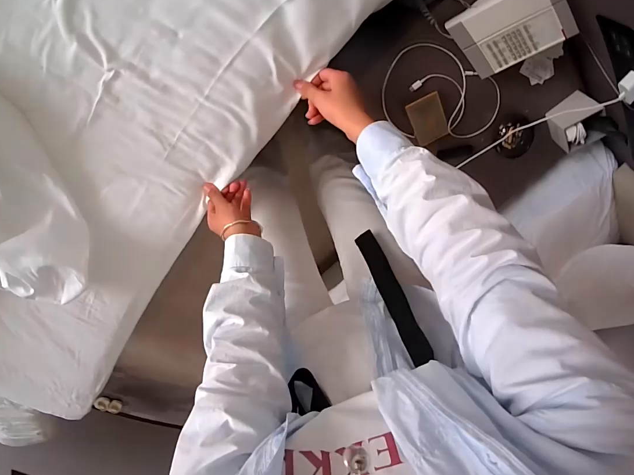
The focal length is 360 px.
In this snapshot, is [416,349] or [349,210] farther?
[349,210]

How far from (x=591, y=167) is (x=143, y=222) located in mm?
997

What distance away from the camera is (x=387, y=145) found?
0.38m

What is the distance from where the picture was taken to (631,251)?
2.833ft

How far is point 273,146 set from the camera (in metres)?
0.87

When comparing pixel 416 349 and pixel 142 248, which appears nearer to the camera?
pixel 416 349

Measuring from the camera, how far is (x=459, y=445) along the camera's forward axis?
179 mm

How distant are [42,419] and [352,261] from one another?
2.05 metres

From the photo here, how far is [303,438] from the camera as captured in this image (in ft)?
0.87

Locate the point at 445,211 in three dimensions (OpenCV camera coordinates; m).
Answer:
(0.122, -0.025, 0.323)

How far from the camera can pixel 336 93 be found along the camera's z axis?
0.42 m

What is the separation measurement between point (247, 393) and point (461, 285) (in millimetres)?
235

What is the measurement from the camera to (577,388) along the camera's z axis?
0.16 meters

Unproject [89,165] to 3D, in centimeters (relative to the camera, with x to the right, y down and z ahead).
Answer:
(-34.9, -10.8, 45.8)

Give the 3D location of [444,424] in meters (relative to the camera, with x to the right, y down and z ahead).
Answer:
(0.082, 0.123, 0.198)

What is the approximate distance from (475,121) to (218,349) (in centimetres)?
57.3

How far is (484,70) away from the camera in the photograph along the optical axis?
49.2 centimetres

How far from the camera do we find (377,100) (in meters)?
0.55

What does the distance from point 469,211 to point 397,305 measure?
21.0 cm

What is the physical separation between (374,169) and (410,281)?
180 millimetres
